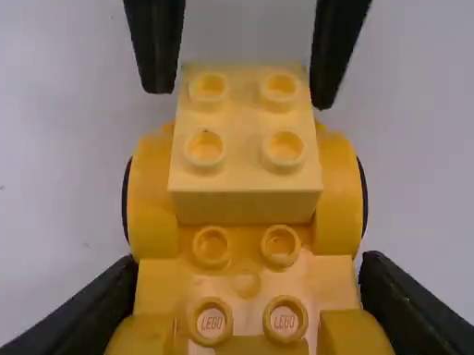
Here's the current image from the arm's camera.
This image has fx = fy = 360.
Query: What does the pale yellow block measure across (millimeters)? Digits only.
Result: 32
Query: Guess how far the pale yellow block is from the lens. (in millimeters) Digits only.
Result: 84
